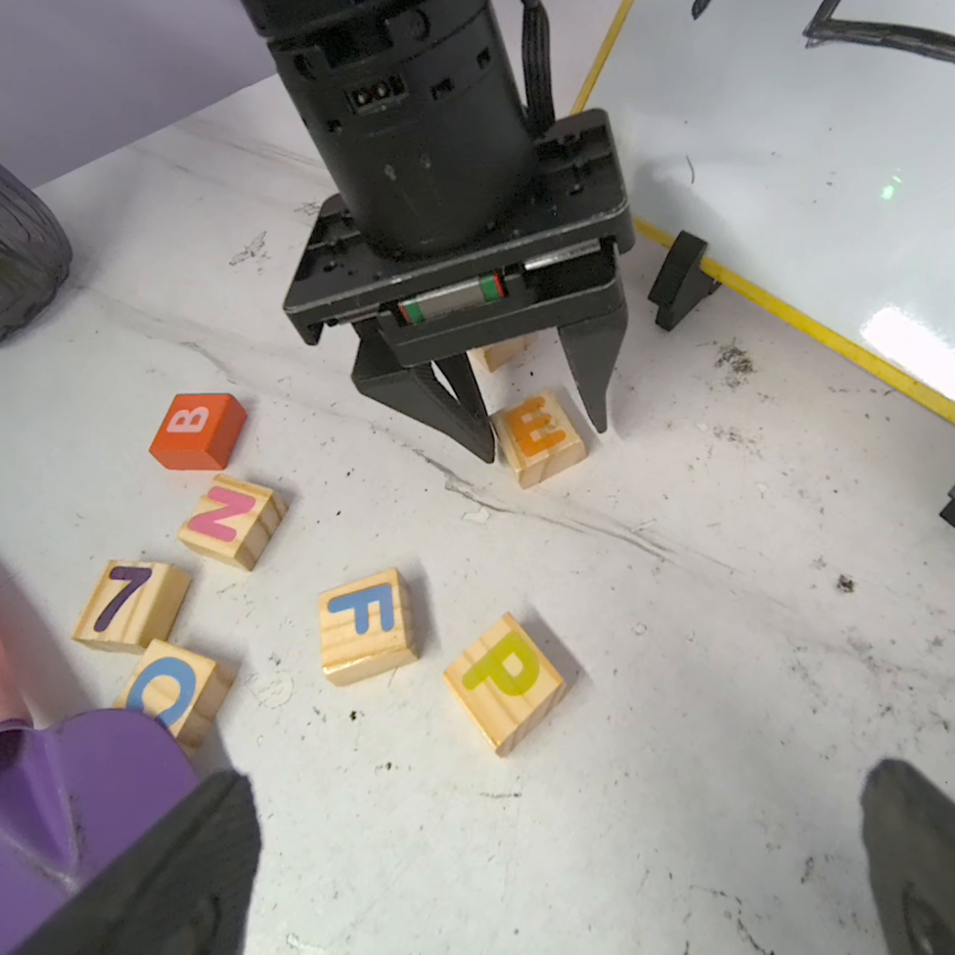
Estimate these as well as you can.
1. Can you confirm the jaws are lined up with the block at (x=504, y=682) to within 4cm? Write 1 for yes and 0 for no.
0
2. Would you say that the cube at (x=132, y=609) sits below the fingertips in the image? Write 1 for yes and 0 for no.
0
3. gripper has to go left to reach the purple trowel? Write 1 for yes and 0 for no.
1
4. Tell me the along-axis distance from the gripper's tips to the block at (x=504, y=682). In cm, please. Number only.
9.5
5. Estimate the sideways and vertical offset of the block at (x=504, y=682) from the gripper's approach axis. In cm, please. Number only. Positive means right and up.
[-1.6, -7.8]
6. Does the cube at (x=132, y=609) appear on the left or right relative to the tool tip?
left
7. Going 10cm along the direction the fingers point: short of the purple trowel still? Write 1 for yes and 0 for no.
0
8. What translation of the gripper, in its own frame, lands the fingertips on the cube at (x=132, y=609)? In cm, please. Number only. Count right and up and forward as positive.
[-15.9, -8.1, 13.0]
